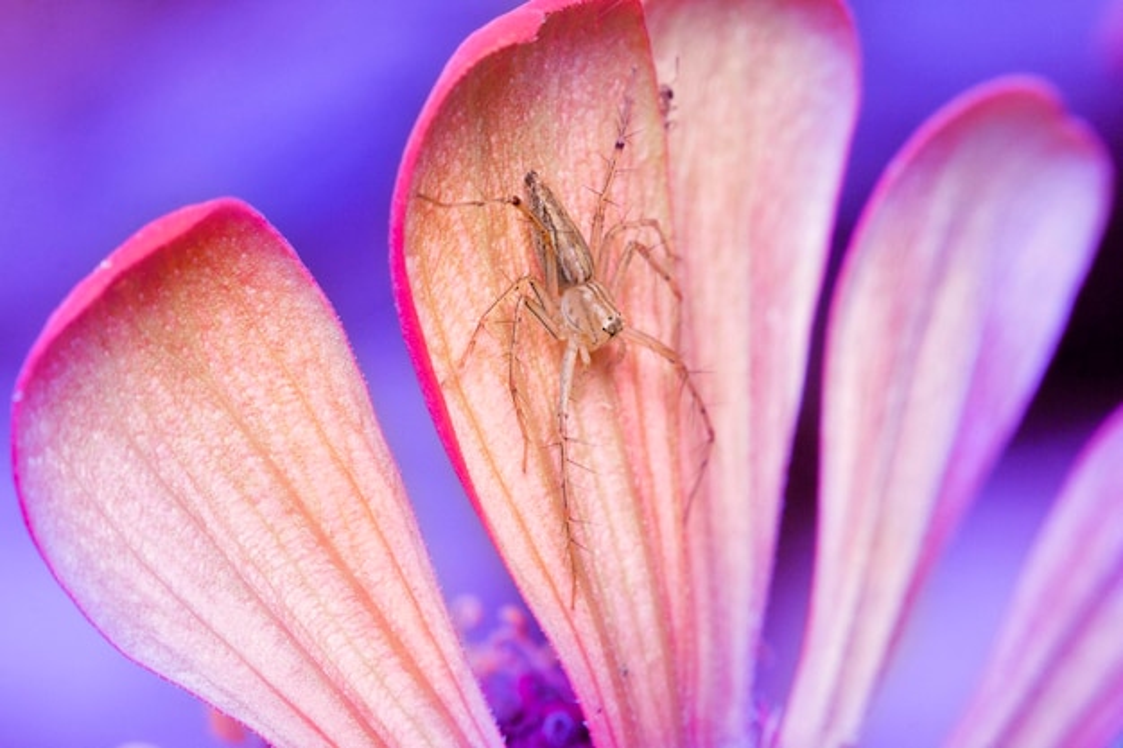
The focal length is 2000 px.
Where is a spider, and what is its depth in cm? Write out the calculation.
Pixel: (580, 304)
Endpoints: (573, 594), (626, 106)
Size in pixels = √((626 − 573)² + (594 − 106)²) = 491 px
Real size ≈ 1.8 cm
Distance = focal length × real size / size in pixels = 2000 × 1.8 / 491 = 7.3 cm
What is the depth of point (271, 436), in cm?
6.8
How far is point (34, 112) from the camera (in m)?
0.093
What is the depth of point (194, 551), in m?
0.068
